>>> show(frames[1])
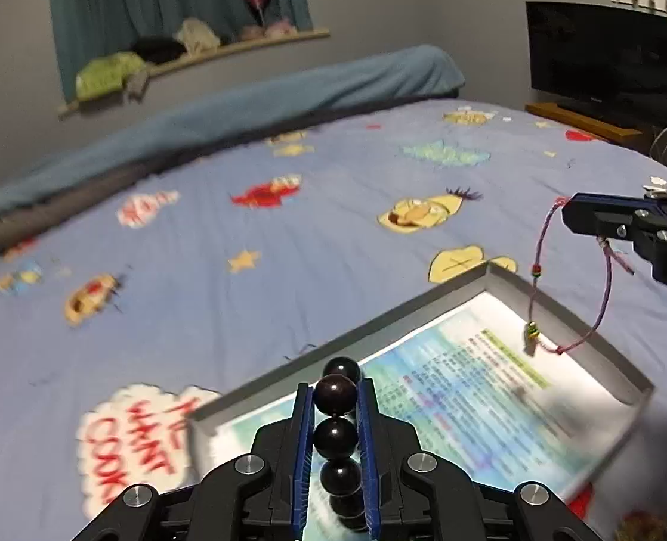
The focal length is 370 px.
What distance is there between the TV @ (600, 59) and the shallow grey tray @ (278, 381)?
1604 mm.
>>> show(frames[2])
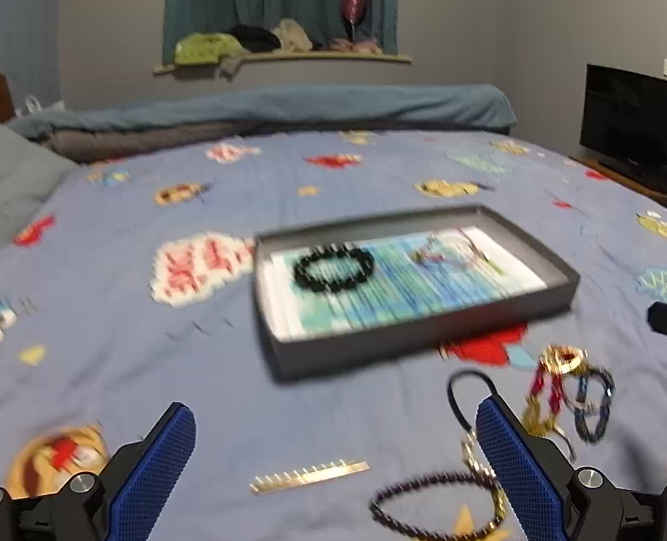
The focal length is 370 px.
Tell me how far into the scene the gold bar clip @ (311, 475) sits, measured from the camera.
189 mm.
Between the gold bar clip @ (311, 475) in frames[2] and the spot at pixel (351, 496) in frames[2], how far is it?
28 mm.
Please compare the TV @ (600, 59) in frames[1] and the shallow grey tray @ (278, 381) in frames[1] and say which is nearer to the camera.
The shallow grey tray.
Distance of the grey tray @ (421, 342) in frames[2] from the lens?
276 mm.
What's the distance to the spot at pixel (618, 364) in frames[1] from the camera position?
206 mm.
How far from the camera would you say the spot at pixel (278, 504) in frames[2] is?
170 mm.
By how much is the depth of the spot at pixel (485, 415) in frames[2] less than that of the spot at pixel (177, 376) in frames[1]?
220 mm.
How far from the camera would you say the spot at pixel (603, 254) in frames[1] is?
349 mm.
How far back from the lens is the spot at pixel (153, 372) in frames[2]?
263 mm.
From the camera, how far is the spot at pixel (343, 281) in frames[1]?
394 mm.
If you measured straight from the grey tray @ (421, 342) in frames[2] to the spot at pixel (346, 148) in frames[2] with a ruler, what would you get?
745 mm.
